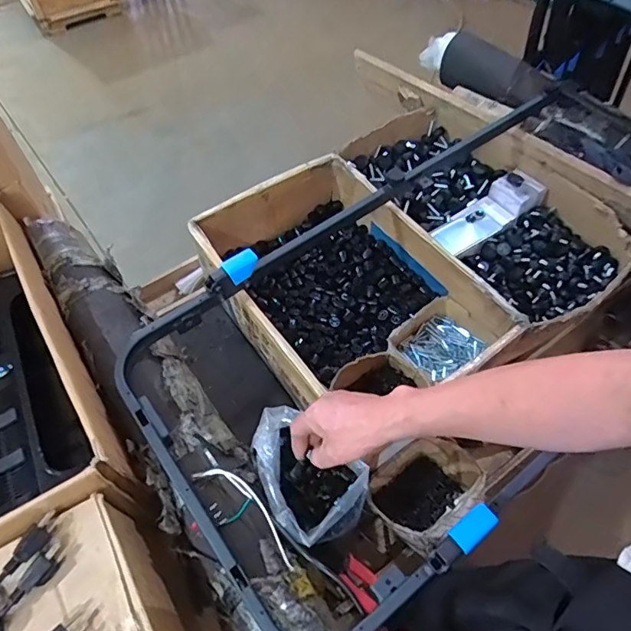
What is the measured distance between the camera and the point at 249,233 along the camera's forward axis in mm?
1052

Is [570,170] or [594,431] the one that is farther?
[570,170]

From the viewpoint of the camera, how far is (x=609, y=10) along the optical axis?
1.03m

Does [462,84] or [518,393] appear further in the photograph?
[462,84]

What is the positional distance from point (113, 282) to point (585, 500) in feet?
4.26

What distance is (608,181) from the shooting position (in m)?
0.96

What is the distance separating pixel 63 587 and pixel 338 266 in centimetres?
69.0

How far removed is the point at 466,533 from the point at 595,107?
3.023 feet

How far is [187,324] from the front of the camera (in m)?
0.76

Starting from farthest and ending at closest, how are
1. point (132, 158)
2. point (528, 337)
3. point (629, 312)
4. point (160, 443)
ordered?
point (132, 158), point (629, 312), point (528, 337), point (160, 443)

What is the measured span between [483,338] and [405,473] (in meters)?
0.28

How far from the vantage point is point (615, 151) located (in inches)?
38.91

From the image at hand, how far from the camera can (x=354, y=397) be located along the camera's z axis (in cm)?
58.5

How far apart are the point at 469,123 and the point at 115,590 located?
111.4 centimetres

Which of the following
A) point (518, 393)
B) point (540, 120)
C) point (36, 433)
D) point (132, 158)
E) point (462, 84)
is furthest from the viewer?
point (132, 158)

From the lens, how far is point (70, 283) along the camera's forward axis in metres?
0.82

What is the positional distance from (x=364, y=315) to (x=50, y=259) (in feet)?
1.87

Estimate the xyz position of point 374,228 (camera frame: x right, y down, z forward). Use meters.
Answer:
(0.122, -0.181, 1.036)

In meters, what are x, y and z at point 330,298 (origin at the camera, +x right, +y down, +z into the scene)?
(0.030, -0.034, 0.993)

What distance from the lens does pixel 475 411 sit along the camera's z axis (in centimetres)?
49.8

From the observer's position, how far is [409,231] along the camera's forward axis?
2.999ft

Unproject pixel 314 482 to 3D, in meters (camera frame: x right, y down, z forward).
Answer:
(-0.002, 0.244, 0.723)

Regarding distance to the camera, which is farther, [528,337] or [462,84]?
[462,84]
